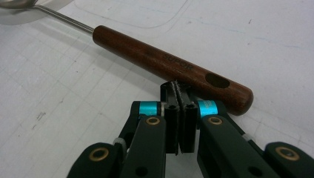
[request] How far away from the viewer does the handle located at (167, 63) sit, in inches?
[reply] 4.2 inches
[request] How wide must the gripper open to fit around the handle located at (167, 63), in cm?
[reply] 1.7 centimetres
